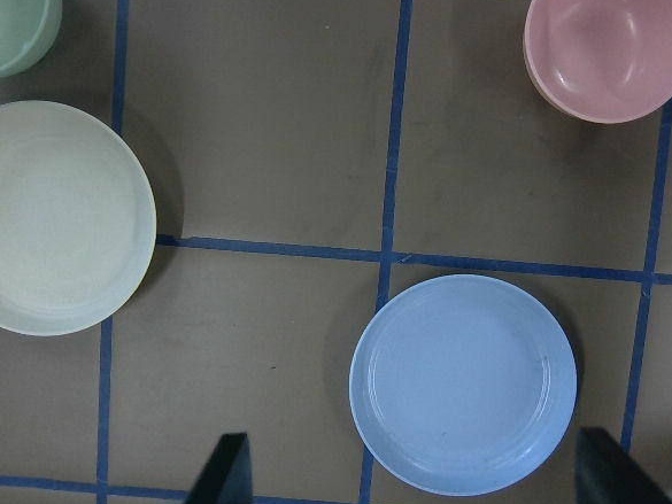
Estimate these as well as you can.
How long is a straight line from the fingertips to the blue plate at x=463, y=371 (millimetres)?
345 millimetres
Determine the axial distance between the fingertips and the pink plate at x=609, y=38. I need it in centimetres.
32.5 centimetres
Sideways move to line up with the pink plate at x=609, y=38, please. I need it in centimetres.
19.4 centimetres to the right
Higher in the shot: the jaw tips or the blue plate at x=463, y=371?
the blue plate at x=463, y=371
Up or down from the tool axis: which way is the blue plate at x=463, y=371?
down
